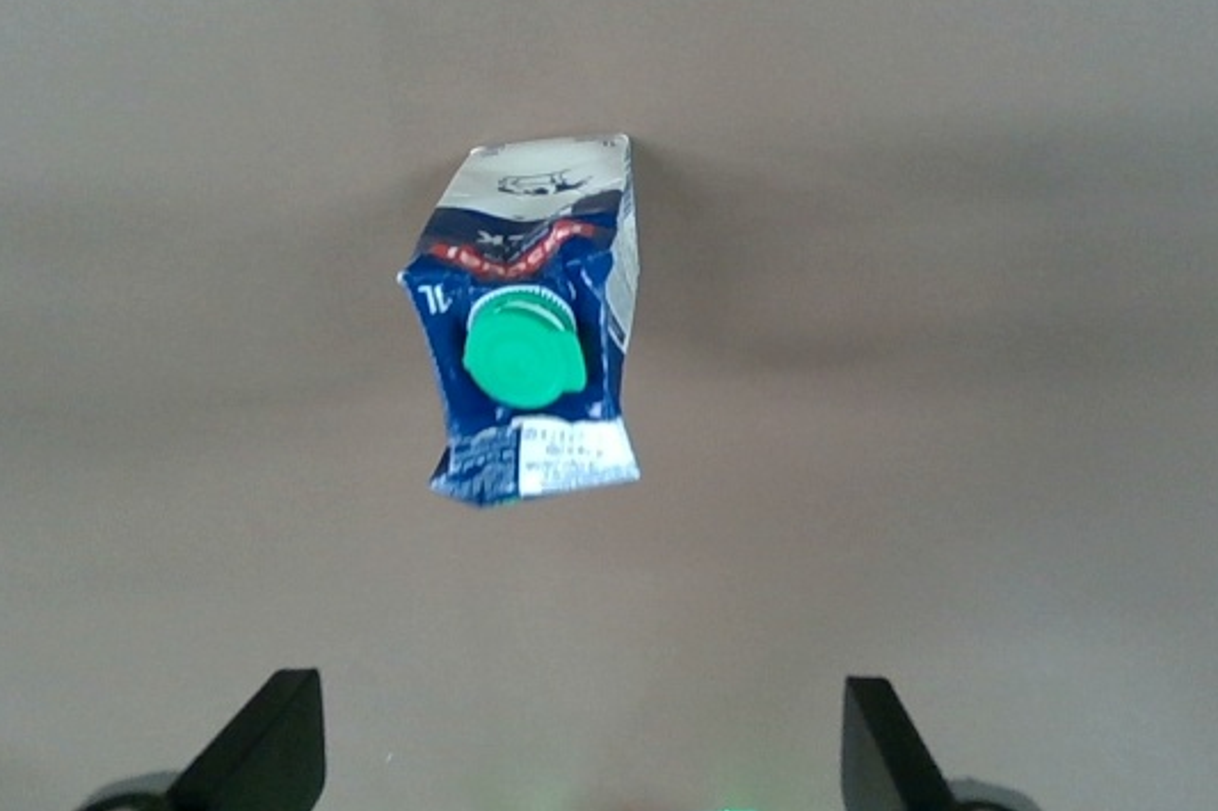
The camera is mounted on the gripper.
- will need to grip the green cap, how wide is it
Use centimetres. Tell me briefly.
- A grasp on the green cap requires a jaw opening of about 3.3 cm.
